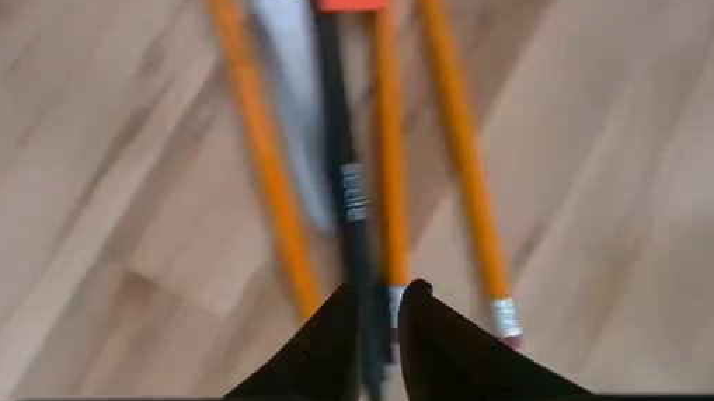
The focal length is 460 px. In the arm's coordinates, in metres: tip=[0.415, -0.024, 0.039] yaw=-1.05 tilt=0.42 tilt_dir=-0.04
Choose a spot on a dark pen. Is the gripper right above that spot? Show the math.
Dark pen: at (349, 180)
Spot straight below the gripper: (342, 280)
Error right in the image ≈ 0.001 m
Error up in the image ≈ 0.033 m
Image right, in the arm's axes = (cos(yaw), sin(yaw)) = (cos(-1.05), sin(-1.05)) = (0.498, -0.867)
Image up, in the arm's axes = (-sin(yaw), cos(yaw)) = (0.867, 0.498)
Move = error right · image right + error up · image up = 0.001 · (0.498, -0.867) + 0.033 · (0.867, 0.498) = (0.029, 0.016) m
Target = tip + move = (0.415, -0.024) + (0.029, 0.016) = (0.444, -0.008) m
Distance to move = √(0.029² + 0.016²) = 0.033 m
Lined up (within 0.02 m)? 0.033 ≥ 0.02, so no
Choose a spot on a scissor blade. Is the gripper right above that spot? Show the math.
Scissor blade: at (284, 53)
Spot straight below the gripper: (342, 280)
Error right in the image ≈ -0.021 m
Error up in the image ≈ 0.072 m
Image right, in the arm's axes = (cos(yaw), sin(yaw)) = (cos(-1.05), sin(-1.05)) = (0.498, -0.867)
Image up, in the arm's axes = (-sin(yaw), cos(yaw)) = (0.867, 0.498)
Move = error right · image right + error up · image up = -0.021 · (0.498, -0.867) + 0.072 · (0.867, 0.498) = (0.052, 0.054) m
Target = tip + move = (0.415, -0.024) + (0.052, 0.054) = (0.467, 0.030) m
Distance to move = √(0.052² + 0.054²) = 0.075 m
Lined up (within 0.02 m)? 0.075 ≥ 0.02, so no
